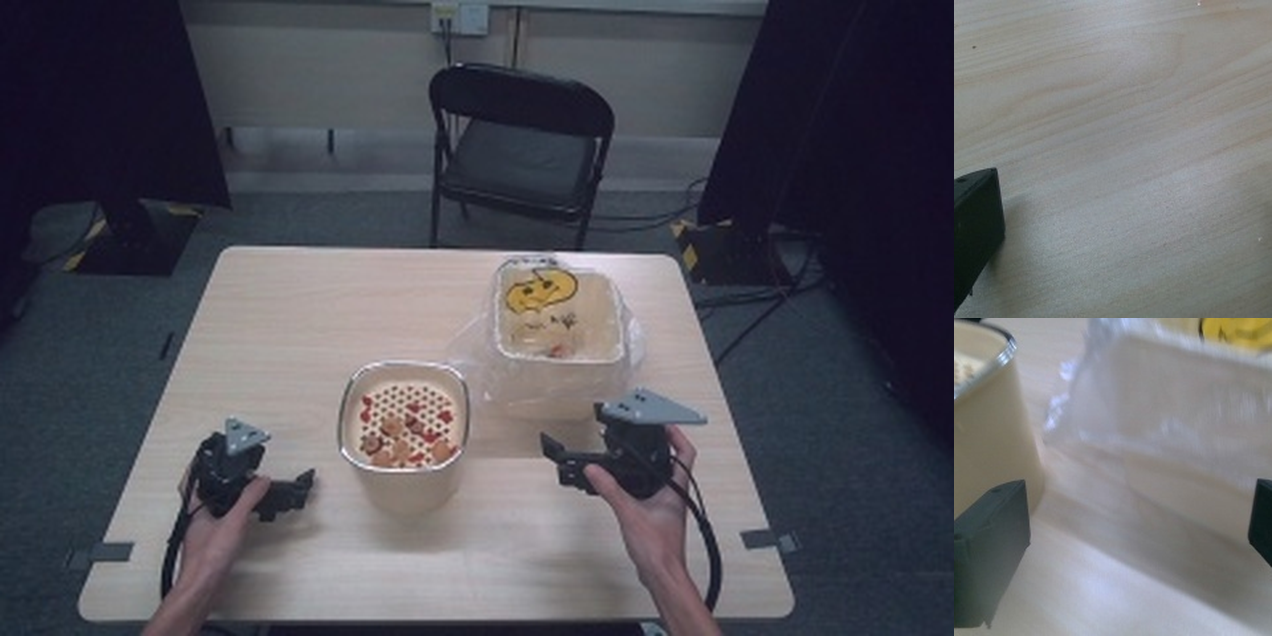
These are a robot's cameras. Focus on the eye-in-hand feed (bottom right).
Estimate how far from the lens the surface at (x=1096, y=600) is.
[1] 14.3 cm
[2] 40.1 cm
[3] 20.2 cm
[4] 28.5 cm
[3]
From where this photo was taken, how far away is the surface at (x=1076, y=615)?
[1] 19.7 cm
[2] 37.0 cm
[1]
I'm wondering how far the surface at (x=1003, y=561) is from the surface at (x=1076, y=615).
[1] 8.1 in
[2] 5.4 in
[2]
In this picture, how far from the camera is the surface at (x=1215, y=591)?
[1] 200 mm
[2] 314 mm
[1]
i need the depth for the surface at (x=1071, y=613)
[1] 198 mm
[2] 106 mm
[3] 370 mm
[1]
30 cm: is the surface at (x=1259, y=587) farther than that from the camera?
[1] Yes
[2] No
[2]
